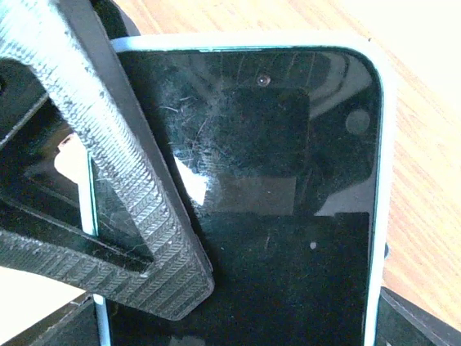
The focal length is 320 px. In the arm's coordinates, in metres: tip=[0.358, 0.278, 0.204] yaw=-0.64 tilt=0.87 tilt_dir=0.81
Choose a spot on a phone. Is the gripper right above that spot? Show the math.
Phone: at (272, 132)
Where the gripper would land: (236, 307)
Offset right in the picture ≈ 0.005 m
Offset up in the picture ≈ 0.040 m
Picture right, in the arm's axes = (cos(yaw), sin(yaw)) = (cos(-0.64), sin(-0.64)) = (0.802, -0.597)
Picture up, in the arm's axes = (-sin(yaw), cos(yaw)) = (0.597, 0.802)
Move = offset right · picture right + offset up · picture up = 0.005 · (0.802, -0.597) + 0.040 · (0.597, 0.802) = (0.028, 0.029) m
Target = tip + move = (0.358, 0.278) + (0.028, 0.029) = (0.386, 0.307) m
Distance to move = √(0.028² + 0.029²) = 0.040 m
Lined up (within 0.02 m)? 0.040 ≥ 0.02, so no
